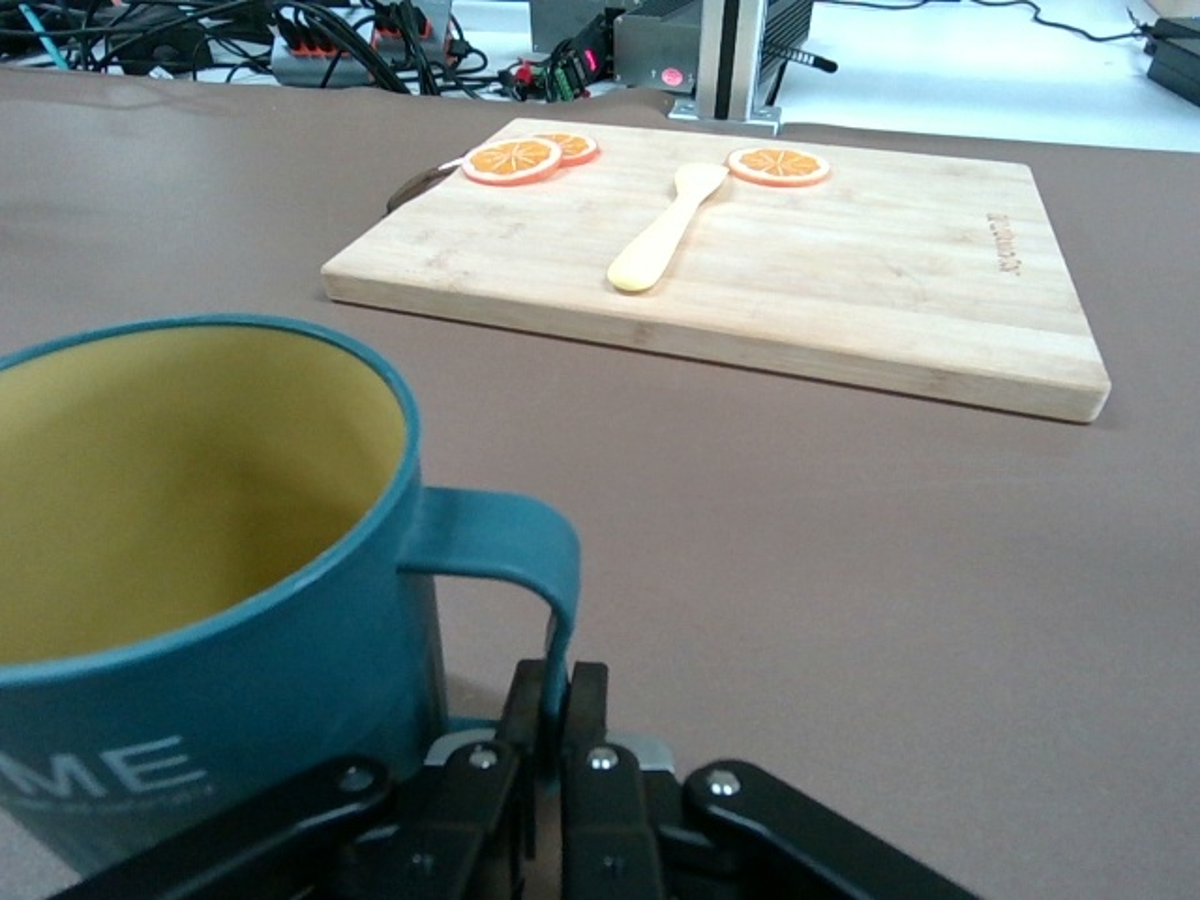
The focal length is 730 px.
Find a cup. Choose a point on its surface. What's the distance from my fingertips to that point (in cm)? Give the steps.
Where the fingertips would meet: at (560, 732), depth ≈ 16.4 cm
Cup: at (227, 539), depth ≈ 15.4 cm
Ahead = object depth - fingertip depth = 15.4 - 16.4 = -1.0 cm
Right of the fingertips ≈ -7.0 cm
Down from the fingertips ≈ -4.5 cm
Distance = √(ahead² + right² + down²) = √((-1.0)² + (-7.0)² + (-4.5)²) = 8.4 cm
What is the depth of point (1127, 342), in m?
0.31
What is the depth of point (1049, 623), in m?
0.20
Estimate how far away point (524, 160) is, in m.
0.42
